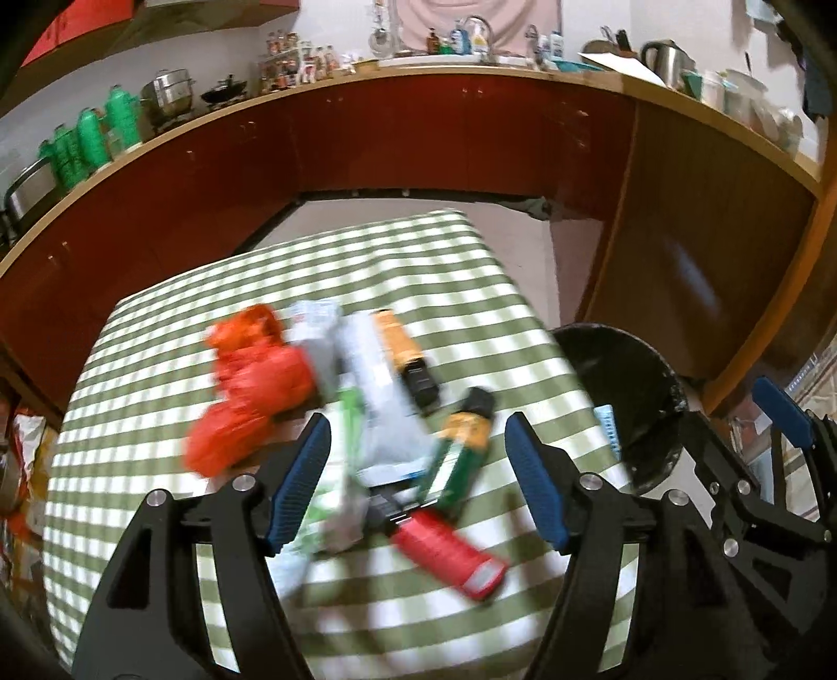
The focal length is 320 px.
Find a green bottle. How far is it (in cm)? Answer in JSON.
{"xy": [445, 483], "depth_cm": 13.4}
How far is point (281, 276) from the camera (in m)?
0.30
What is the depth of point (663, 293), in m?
0.58
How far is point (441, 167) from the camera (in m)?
1.54
